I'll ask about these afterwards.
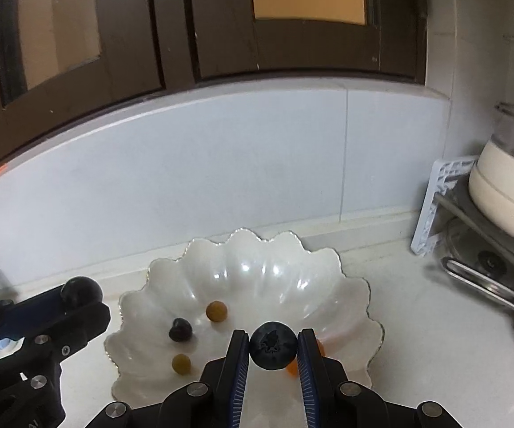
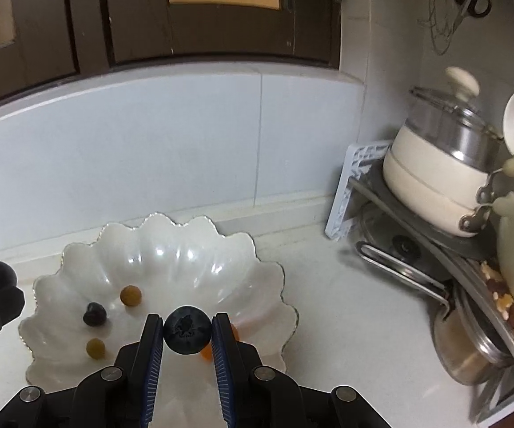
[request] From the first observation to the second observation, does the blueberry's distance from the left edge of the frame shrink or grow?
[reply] shrink
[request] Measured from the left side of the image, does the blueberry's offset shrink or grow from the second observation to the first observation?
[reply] grow
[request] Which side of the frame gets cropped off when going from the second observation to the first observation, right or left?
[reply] right
